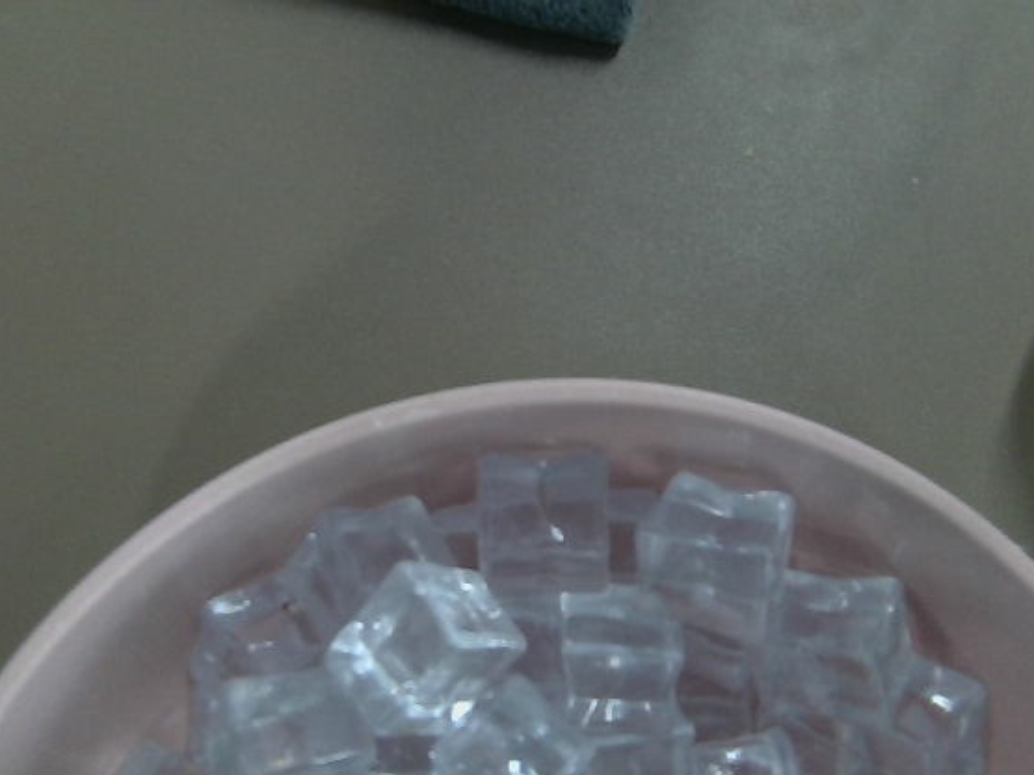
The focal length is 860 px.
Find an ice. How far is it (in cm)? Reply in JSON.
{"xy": [430, 642], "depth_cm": 15.2}
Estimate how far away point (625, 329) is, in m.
0.229
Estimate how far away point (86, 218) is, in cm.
22.4
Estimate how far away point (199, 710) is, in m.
0.155
